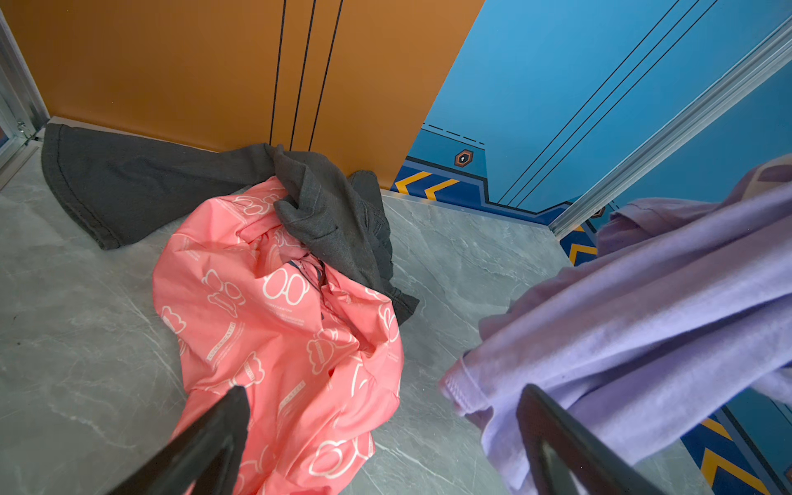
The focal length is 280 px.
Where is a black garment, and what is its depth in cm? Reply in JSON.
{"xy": [125, 182], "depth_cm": 38.8}
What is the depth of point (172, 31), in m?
0.39
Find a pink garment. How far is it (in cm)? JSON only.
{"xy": [224, 306], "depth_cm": 26.9}
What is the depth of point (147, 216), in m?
0.38
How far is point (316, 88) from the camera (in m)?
0.47
